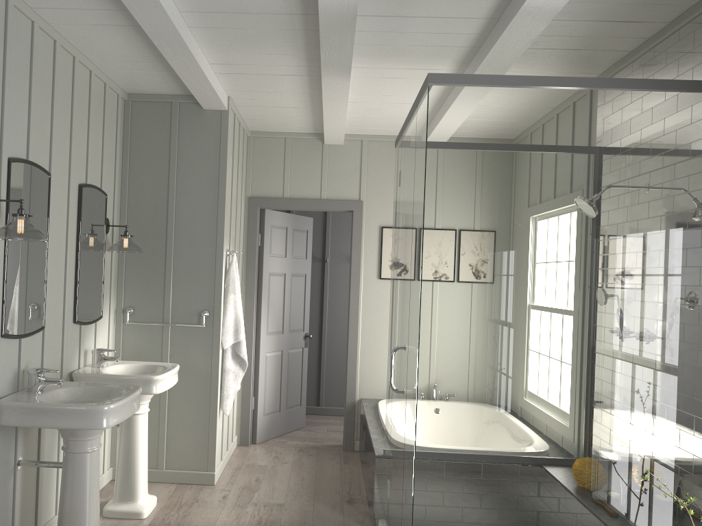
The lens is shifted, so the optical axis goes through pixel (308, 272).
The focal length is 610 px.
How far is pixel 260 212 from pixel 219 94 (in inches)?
61.1

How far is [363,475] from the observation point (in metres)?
4.62

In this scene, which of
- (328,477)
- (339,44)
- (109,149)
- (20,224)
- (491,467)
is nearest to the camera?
(491,467)

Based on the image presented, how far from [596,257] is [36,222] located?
2632 mm

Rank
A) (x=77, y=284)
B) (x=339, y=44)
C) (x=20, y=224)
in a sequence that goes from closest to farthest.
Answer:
(x=20, y=224) < (x=339, y=44) < (x=77, y=284)

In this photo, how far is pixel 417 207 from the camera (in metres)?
2.61

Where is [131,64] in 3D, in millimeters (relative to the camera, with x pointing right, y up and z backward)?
(-1083, 1281, -3721)

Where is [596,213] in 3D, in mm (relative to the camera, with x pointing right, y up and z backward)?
(1148, 236, -2420)

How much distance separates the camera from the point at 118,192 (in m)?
4.30

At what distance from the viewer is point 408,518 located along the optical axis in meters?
2.52

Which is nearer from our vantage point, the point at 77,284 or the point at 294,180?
the point at 77,284

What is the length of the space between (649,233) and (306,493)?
2848 mm

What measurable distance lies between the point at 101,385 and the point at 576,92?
2689 mm

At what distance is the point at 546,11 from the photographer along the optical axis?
2.57 meters

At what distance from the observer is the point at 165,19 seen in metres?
2.80

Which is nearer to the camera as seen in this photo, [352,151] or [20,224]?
[20,224]

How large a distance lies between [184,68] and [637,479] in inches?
119

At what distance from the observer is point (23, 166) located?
294 cm

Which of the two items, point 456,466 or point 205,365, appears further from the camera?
point 205,365

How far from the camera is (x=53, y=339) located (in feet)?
11.1

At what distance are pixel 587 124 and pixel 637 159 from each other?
0.79 ft

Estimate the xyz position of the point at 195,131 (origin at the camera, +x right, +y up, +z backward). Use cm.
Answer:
(-81, 102, -435)

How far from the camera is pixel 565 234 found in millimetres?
2423
